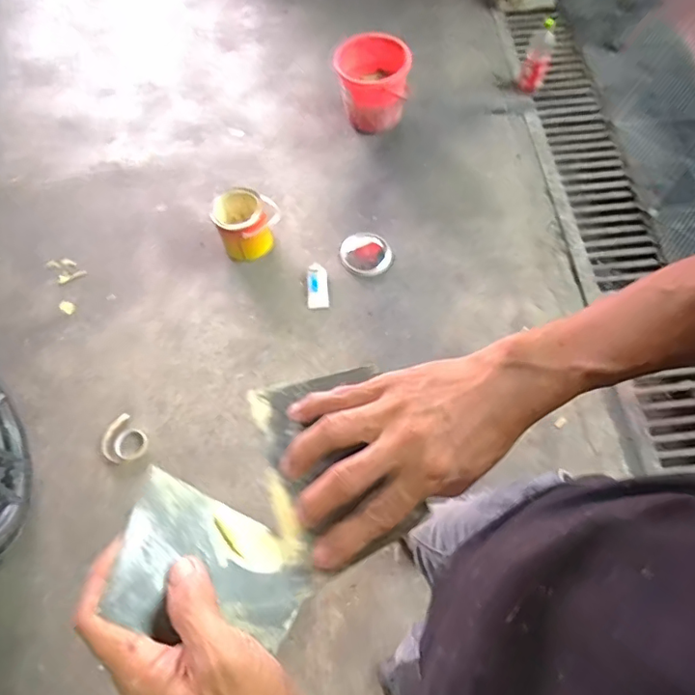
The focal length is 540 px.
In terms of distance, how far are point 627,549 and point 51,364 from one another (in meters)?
1.61

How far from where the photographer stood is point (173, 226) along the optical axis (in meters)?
1.75

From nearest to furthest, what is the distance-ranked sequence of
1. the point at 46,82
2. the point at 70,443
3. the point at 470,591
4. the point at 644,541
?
the point at 644,541 < the point at 470,591 < the point at 70,443 < the point at 46,82

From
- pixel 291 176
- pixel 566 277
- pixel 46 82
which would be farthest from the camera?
pixel 46 82

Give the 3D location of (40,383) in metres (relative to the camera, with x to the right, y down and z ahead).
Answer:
(-0.865, 0.102, 1.530)

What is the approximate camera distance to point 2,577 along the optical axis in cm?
133.0

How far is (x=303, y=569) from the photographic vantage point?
0.34m

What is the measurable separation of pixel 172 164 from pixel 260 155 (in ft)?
0.99

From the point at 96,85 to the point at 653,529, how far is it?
2.32 metres

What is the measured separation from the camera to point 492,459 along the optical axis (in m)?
0.34

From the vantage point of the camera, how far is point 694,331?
1.103 ft

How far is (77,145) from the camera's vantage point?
1934 millimetres

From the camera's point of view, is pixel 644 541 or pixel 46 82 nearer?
pixel 644 541

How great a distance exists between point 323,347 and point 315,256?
0.31 metres

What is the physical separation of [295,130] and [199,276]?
0.69 metres

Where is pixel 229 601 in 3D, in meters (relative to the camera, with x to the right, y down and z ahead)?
(-0.070, 0.150, 0.321)

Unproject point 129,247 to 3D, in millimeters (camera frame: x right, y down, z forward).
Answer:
(-697, -320, 1743)

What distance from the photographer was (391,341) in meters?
1.48

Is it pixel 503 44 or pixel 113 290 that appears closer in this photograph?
pixel 113 290

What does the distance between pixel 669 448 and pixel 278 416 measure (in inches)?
55.09

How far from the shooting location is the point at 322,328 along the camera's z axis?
1.50 metres

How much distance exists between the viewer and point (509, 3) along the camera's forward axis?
2.11m

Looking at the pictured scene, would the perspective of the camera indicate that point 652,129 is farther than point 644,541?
Yes
